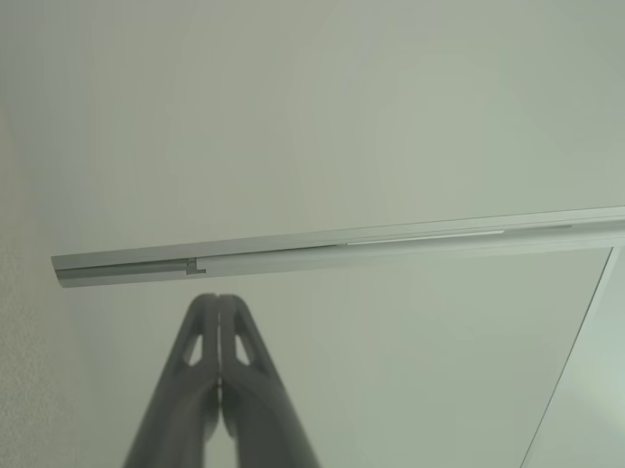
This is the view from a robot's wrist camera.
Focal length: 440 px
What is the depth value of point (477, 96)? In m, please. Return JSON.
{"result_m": 0.722}
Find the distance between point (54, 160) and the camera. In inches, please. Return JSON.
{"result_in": 23.6}
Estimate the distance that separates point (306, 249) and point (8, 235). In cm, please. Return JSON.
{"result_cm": 53.4}
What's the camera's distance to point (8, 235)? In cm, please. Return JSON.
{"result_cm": 29.7}
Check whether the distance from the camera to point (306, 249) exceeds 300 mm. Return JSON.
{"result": true}
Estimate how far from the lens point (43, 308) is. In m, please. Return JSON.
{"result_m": 0.342}
